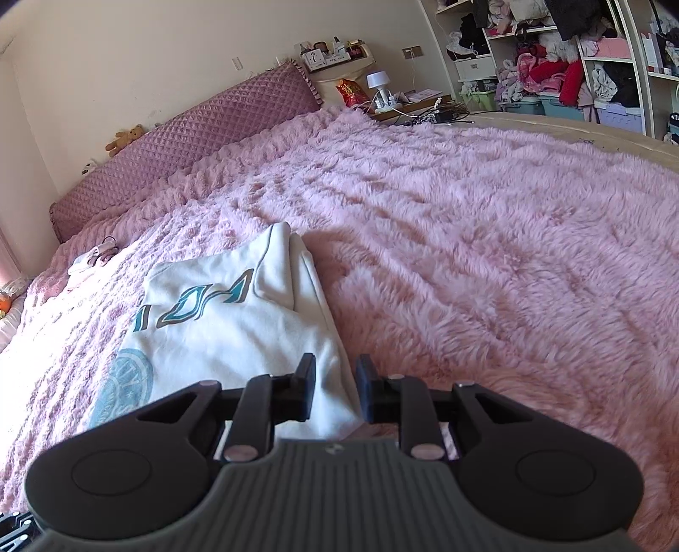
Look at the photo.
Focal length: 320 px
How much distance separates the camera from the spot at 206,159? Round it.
About 163 cm.
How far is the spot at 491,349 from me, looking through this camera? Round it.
I'd estimate 17 cm.
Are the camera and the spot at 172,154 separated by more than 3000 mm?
No.
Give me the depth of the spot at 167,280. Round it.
41 cm.
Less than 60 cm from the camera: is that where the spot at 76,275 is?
No.
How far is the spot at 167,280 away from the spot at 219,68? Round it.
It comes to 205 cm.
